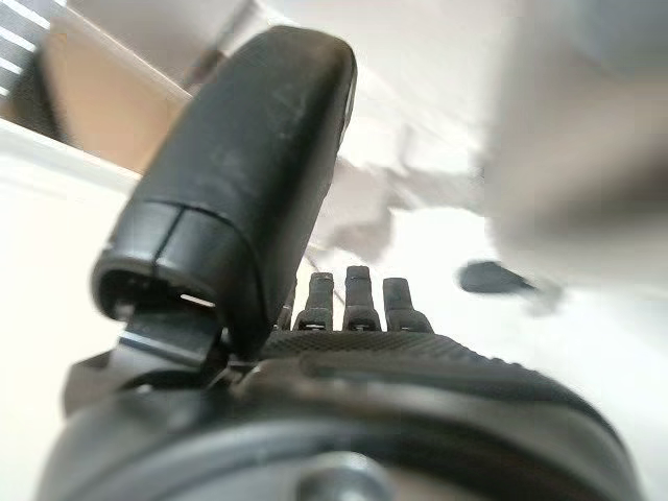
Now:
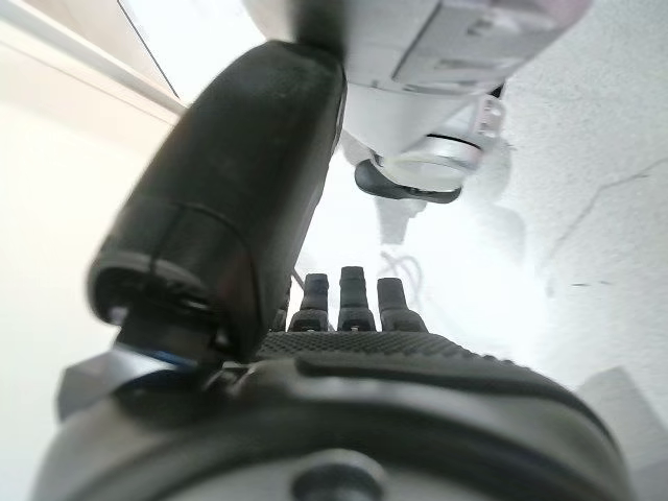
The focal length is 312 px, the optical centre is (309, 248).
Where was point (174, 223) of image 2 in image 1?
on the gripper
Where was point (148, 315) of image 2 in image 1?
on the gripper
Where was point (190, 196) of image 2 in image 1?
on the gripper
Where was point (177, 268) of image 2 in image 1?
on the gripper
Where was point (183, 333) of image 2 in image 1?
on the gripper
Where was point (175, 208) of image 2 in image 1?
on the gripper
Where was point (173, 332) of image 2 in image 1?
on the gripper
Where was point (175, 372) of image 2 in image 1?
on the gripper
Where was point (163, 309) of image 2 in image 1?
on the gripper
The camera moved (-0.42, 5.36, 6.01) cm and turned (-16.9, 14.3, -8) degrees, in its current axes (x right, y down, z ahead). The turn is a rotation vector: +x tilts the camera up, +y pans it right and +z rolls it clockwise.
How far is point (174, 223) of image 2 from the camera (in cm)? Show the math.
Same point in image 1: it moves with the camera, so can't triangulate
Estimated depth ≈ 4.9 cm
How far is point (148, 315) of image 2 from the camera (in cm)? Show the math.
Same point in image 1: it moves with the camera, so can't triangulate
Estimated depth ≈ 5.5 cm
